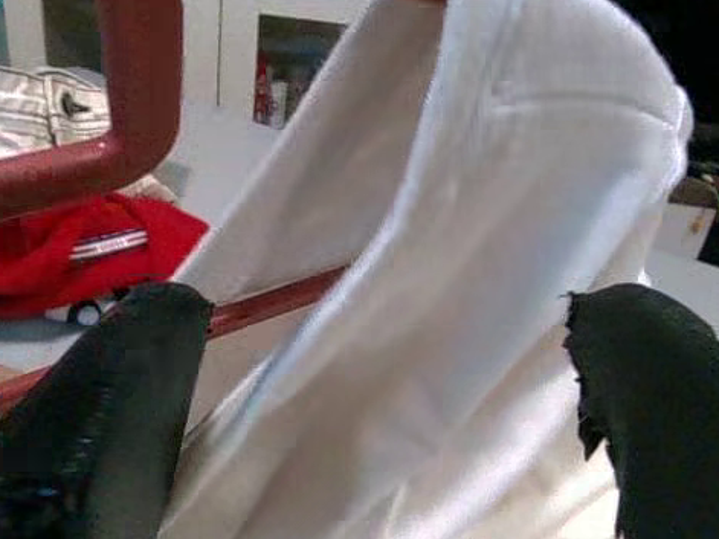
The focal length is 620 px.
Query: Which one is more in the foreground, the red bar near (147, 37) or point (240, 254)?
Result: the red bar near (147, 37)
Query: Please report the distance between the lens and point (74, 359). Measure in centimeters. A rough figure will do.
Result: 7 centimeters
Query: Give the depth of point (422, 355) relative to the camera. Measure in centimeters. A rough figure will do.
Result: 11 centimeters
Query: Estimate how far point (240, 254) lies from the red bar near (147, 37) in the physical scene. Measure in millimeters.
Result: 39 millimeters
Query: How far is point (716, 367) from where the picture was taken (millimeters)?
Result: 74 millimeters
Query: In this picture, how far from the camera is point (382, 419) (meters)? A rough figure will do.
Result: 0.11 meters
